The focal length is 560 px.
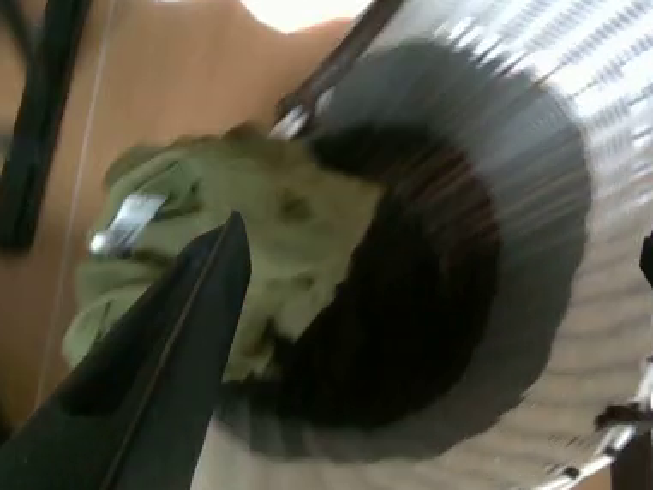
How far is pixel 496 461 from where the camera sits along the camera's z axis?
36.5 centimetres

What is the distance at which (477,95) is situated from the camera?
1.995ft

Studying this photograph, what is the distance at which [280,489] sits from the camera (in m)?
0.37

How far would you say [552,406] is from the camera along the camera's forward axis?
402 millimetres

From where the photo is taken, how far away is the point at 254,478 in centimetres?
37.4

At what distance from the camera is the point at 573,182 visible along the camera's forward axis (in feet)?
1.84
